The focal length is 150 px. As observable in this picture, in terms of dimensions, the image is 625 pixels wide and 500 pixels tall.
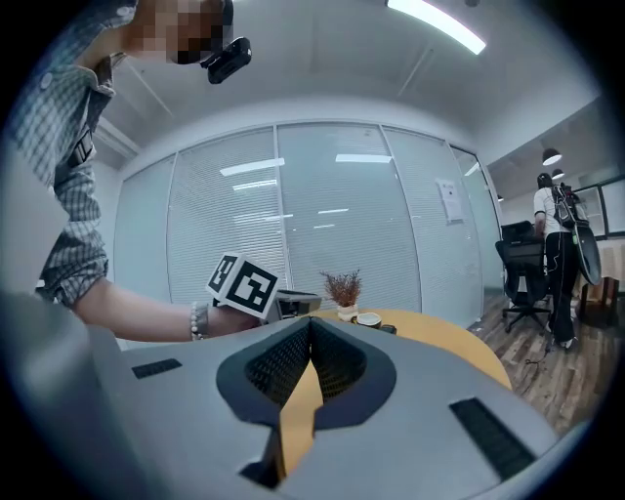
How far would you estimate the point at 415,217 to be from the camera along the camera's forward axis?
1132 mm

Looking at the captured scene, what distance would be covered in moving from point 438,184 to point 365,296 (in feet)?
4.56

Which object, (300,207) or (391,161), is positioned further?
(391,161)

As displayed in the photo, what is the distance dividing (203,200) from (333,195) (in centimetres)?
107.2

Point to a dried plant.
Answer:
[342,288]

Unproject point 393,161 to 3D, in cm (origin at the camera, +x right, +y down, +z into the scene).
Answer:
(75.5, -80.7, 117.7)

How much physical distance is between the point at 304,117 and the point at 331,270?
146.3cm

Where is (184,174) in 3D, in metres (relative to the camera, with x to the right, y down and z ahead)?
(-1.224, -0.692, 1.049)

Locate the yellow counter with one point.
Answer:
(444, 336)

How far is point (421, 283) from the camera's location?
1074 mm

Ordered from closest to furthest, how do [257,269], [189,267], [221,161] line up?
[257,269], [189,267], [221,161]

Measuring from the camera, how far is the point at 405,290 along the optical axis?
3.478ft

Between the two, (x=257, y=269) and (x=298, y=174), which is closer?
(x=257, y=269)

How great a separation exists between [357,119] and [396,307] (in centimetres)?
179.6

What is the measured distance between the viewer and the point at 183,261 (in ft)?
3.20

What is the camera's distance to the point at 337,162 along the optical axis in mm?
1133

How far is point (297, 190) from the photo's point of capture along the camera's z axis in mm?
1085

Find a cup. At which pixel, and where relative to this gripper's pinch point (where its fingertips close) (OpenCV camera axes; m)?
(367, 319), offset (0.225, 0.238, 0.428)

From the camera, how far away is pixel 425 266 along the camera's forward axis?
1.09 meters

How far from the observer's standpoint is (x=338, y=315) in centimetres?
71.4
